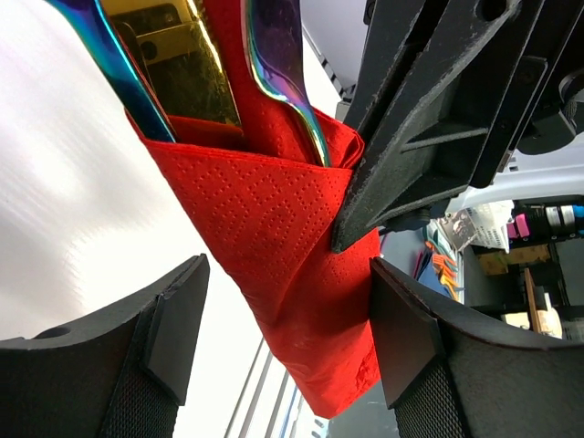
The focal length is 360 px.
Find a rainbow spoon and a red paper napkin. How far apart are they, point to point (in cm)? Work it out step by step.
Rainbow spoon: at (270, 22), depth: about 6.6 cm
Red paper napkin: at (262, 210), depth: about 8.1 cm
Offset across the image: about 3.5 cm
Depth offset = 8.1 - 6.6 = 1.5 cm
Total distance = sqrt(offset across the image^2 + depth offset^2) = sqrt(3.5^2 + 1.5^2) = 3.8 cm
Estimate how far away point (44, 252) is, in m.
0.212
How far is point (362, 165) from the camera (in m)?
0.097
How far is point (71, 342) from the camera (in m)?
0.062
